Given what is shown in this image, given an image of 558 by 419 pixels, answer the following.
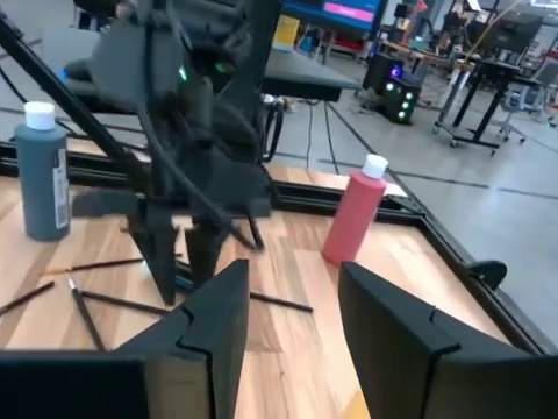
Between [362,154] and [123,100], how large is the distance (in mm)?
3452

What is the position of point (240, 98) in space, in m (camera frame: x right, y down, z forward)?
(-0.055, -0.154, 0.525)

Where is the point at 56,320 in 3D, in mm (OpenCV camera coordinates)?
(-219, 109, 358)

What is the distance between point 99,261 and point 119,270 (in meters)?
0.028

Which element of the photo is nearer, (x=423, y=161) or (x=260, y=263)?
(x=260, y=263)

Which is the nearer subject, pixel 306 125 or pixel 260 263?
pixel 260 263

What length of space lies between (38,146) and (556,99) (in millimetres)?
6449

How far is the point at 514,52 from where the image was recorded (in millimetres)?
3948

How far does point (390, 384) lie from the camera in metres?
0.076

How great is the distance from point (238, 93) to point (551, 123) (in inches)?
245.05

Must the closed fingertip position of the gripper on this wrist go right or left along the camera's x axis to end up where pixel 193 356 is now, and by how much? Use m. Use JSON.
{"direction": "left", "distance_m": 0.018}

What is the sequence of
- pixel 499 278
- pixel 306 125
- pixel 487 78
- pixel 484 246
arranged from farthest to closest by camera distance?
1. pixel 487 78
2. pixel 306 125
3. pixel 484 246
4. pixel 499 278

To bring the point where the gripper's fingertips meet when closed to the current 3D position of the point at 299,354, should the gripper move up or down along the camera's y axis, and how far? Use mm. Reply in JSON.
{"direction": "down", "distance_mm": 136}

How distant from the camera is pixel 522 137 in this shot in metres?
5.246

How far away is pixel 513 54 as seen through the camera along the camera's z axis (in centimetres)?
400.6

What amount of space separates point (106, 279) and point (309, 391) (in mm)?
251

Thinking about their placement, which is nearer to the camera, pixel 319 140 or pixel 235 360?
pixel 235 360

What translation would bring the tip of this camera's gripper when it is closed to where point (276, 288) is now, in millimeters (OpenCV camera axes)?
(-9, 81, 373)

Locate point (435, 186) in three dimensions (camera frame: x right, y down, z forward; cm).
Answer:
(133.4, -19.3, 330.6)

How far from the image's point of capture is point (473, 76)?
4320 mm

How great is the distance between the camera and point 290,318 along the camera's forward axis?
0.445 m

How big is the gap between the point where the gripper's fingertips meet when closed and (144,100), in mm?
190

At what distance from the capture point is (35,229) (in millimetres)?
433

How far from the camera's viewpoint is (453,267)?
0.625 meters

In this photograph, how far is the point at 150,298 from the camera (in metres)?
0.413

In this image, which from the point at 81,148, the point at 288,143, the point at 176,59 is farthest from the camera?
the point at 288,143

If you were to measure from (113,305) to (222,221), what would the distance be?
185 mm
